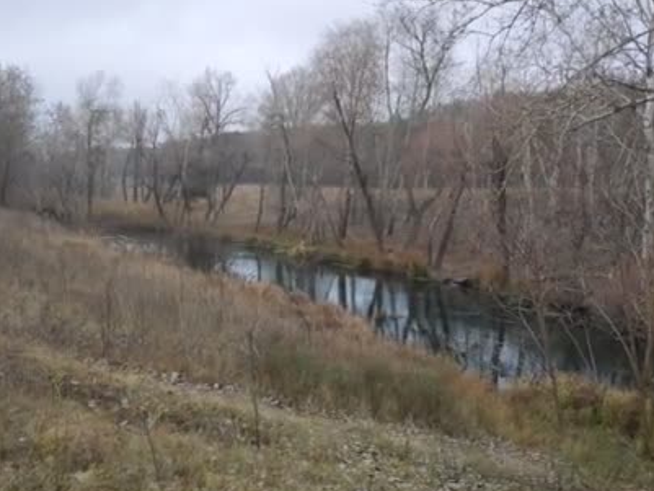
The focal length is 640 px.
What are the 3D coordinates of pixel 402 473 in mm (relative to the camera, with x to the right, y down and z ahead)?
(688, 2086, 5811)

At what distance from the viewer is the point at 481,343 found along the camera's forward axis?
1679cm

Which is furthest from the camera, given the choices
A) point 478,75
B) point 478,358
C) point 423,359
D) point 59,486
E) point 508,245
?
point 478,358

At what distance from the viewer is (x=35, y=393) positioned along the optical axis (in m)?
5.66

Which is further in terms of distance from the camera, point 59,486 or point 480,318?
point 480,318

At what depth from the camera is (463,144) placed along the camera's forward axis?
80.9 ft

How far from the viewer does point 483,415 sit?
9131 millimetres

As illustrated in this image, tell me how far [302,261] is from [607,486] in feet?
89.4

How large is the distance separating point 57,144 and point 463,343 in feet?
152

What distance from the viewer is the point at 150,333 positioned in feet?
33.1

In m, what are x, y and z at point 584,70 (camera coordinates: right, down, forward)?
(2.52, -1.71, 6.07)

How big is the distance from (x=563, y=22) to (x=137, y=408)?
17.9 feet

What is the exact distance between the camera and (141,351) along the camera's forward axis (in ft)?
30.4

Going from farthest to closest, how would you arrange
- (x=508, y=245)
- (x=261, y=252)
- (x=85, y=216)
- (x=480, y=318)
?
(x=85, y=216)
(x=261, y=252)
(x=480, y=318)
(x=508, y=245)

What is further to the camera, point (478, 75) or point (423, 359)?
point (423, 359)

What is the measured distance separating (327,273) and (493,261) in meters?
8.51

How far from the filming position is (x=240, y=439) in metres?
5.86

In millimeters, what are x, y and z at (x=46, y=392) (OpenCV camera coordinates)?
(-2447, 1286, 5809)

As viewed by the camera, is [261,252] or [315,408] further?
[261,252]

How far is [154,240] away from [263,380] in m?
31.5

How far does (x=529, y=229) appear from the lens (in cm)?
934

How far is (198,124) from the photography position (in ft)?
169

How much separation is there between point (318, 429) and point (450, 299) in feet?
56.9
